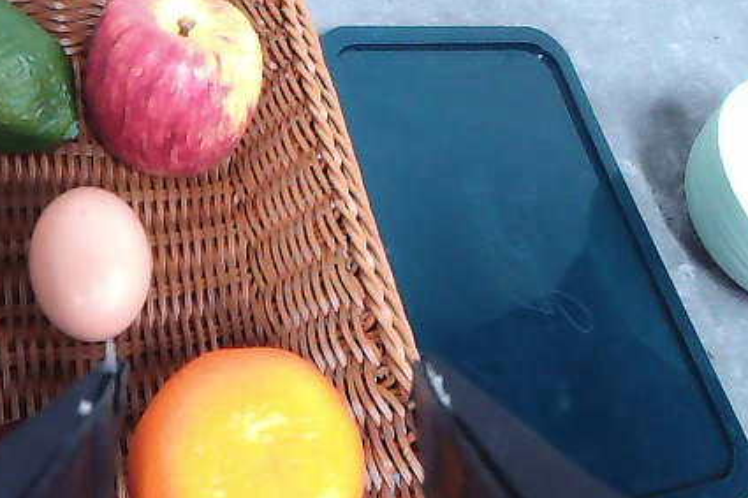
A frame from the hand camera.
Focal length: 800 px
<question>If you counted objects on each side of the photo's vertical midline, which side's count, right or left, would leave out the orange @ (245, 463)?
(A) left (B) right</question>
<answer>(B)</answer>
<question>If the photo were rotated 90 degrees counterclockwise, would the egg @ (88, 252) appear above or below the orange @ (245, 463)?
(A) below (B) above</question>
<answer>(A)</answer>
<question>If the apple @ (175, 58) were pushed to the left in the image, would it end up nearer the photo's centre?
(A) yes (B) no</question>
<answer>(B)</answer>
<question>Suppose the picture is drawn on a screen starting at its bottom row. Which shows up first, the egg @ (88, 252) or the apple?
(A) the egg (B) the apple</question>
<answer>(A)</answer>
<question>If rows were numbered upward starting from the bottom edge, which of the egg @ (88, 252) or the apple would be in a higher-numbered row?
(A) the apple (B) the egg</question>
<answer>(A)</answer>
